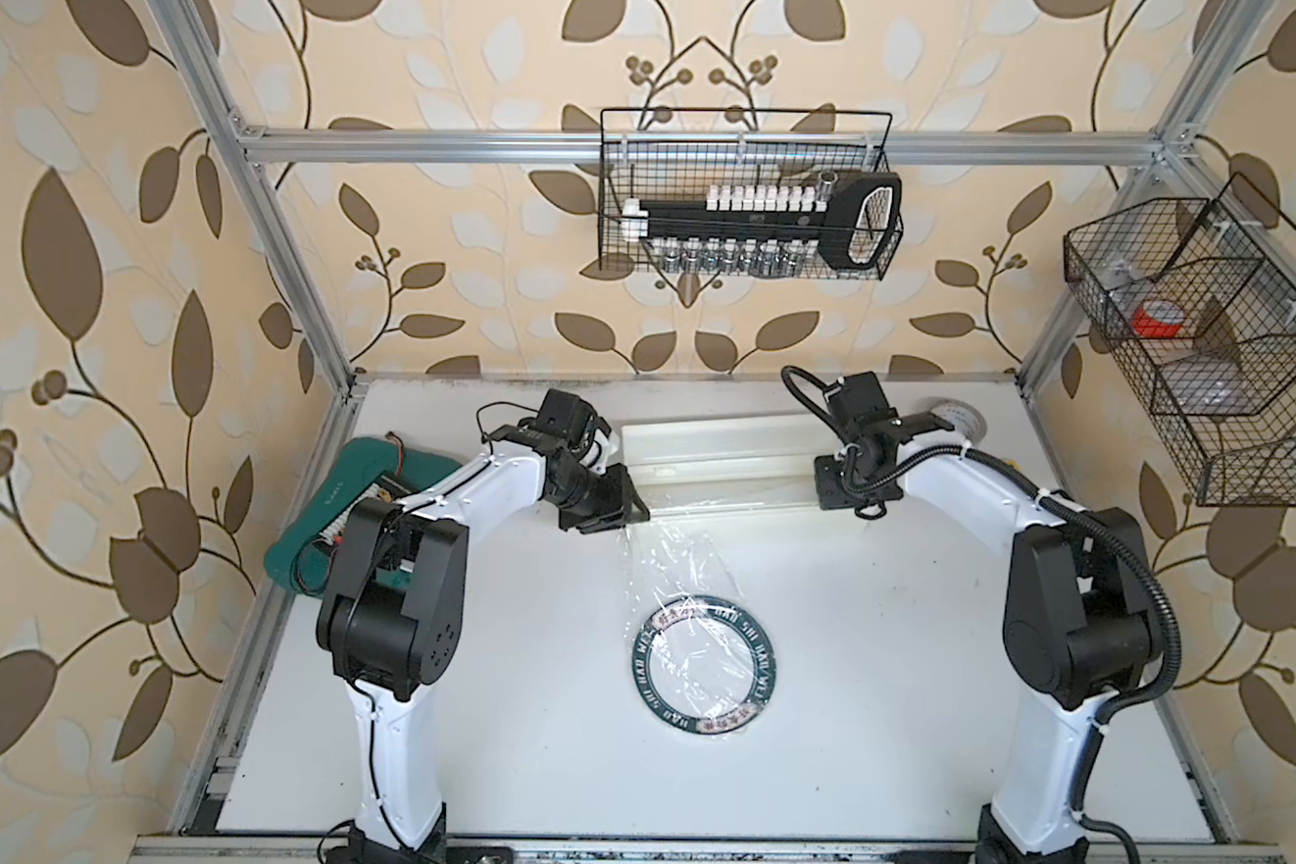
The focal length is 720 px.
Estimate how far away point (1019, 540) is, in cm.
53.7
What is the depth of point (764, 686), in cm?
88.5
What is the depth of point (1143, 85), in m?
0.887
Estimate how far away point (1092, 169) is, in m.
0.971
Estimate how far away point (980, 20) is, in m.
0.832
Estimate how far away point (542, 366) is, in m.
1.252
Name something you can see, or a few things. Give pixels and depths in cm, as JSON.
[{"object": "clear tape roll", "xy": [964, 420], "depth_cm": 113.8}, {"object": "red capped item in basket", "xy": [1152, 318], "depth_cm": 82.2}, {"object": "black socket set holder", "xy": [849, 222], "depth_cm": 85.5}]
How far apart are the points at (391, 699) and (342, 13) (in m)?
0.767
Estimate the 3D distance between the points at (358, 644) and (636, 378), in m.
0.805
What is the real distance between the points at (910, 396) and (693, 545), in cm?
49.2
